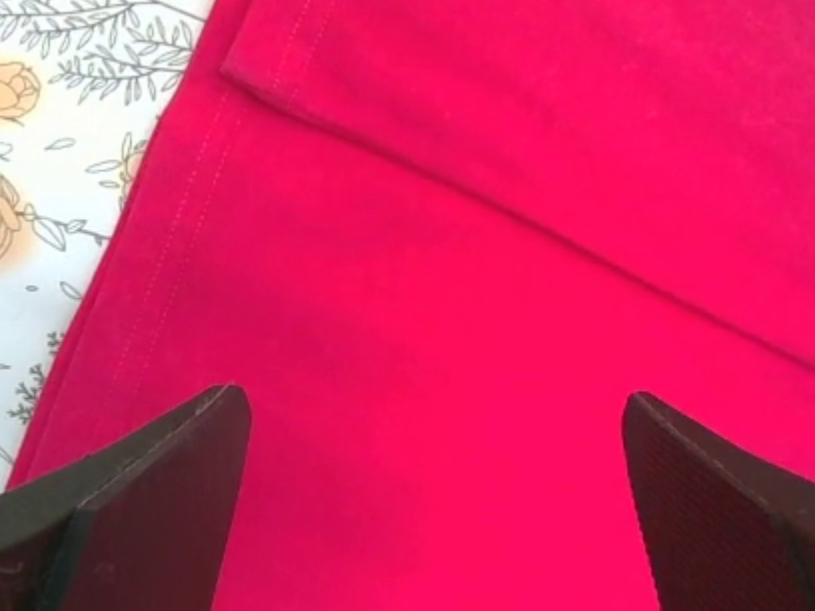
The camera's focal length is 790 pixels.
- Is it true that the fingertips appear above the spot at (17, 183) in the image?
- No.
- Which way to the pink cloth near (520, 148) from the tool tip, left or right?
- Right.
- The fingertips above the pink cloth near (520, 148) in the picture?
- No.
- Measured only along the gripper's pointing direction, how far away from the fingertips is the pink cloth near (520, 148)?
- 4.5 inches.
